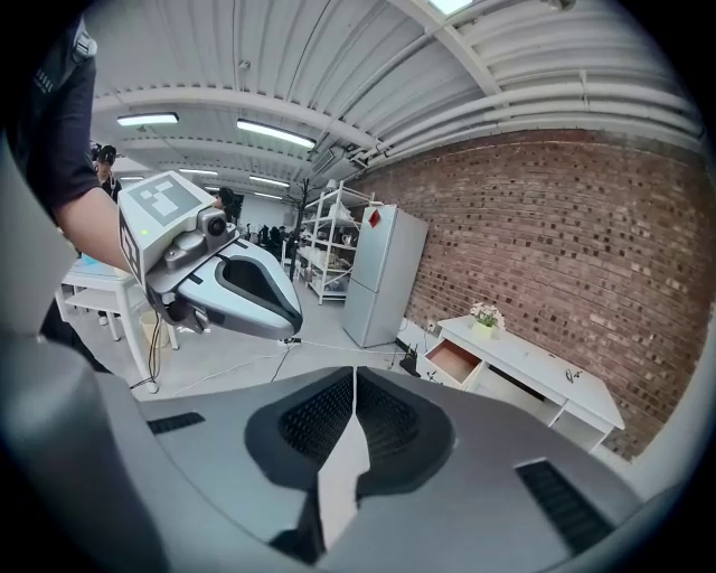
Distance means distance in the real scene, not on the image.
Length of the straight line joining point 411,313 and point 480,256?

1.02 m

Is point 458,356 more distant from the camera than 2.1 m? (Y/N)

N

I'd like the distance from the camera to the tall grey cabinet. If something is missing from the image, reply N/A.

1.67 m

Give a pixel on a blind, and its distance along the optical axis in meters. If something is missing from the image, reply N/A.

N/A

